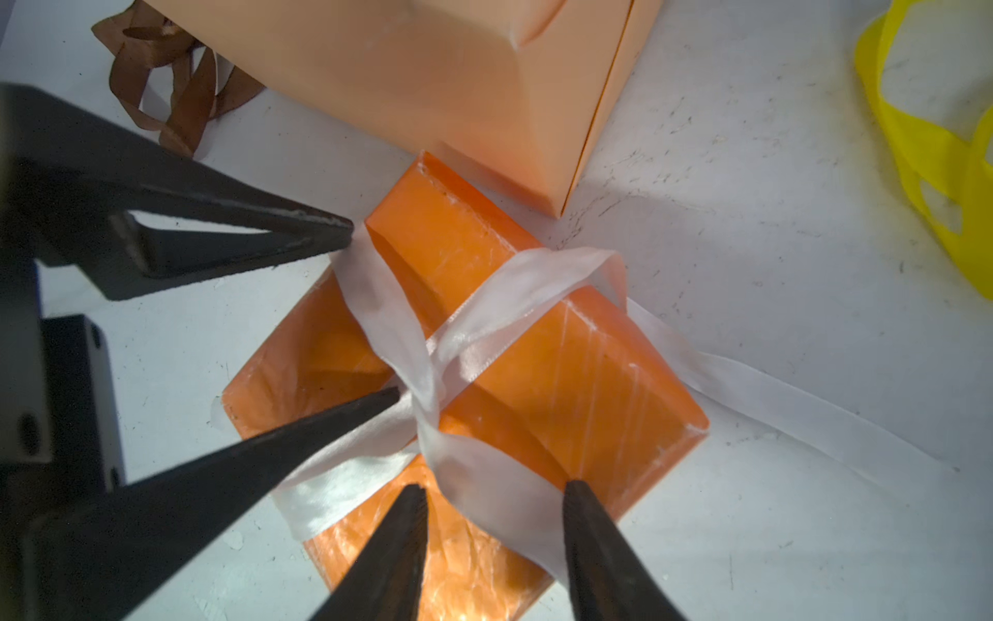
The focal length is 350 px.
A curtain drawn sideways across the camera's view hides the white ribbon at [481, 477] sooner than the brown ribbon at [146, 42]. Was it drawn from the right or left?
Right
Is pulling the brown ribbon at [146, 42] to the left in the photo a way to move it away from the white ribbon at [481, 477]?
Yes
